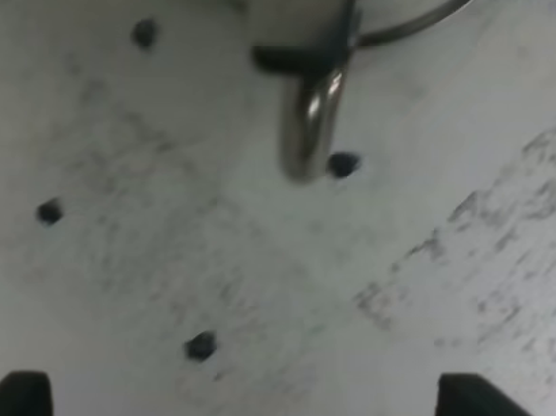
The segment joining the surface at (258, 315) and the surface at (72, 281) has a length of 2.4 inches.
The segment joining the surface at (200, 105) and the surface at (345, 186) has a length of 1.9 inches.
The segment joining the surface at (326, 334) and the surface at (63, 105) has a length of 4.1 inches.
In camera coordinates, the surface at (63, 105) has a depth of 9.6 inches.
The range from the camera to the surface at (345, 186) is 9.4 inches.
